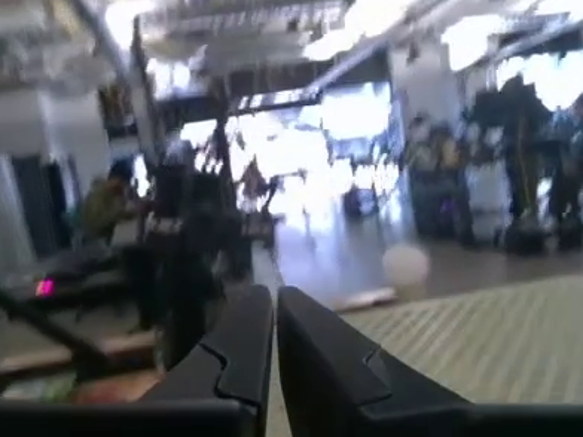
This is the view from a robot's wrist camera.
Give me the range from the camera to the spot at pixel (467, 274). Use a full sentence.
Looking through the camera, the spot at pixel (467, 274) is about 3.61 m away.
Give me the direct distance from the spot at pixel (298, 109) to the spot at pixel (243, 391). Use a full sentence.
The distance separating the spot at pixel (298, 109) and the spot at pixel (243, 391) is roughly 4.42 m.
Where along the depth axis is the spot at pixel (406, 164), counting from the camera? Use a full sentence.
By my estimate, the spot at pixel (406, 164) is 4.38 m from the camera.
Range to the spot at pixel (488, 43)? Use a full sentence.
The z-distance from the camera to the spot at pixel (488, 43) is 4.18 m.
